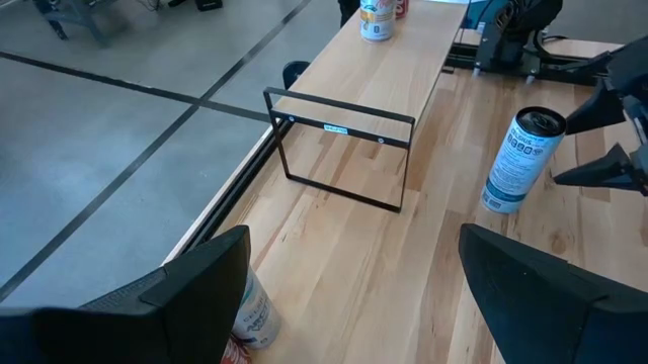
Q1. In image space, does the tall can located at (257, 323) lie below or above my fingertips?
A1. In the photo, the tall can located at (257, 323) is below the fingertips.

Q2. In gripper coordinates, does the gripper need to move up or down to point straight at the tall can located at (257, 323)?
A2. It's down.

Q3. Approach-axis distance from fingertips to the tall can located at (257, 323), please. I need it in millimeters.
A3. 181 millimeters along the approach axis.

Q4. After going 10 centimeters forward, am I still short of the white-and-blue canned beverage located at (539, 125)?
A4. Yes.

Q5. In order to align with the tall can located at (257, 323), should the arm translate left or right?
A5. The answer is left.

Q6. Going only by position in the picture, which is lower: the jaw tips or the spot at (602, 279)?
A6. The spot at (602, 279) is lower in the picture.

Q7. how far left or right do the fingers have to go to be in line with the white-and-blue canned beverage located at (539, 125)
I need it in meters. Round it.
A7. Around 0.24 meters right.

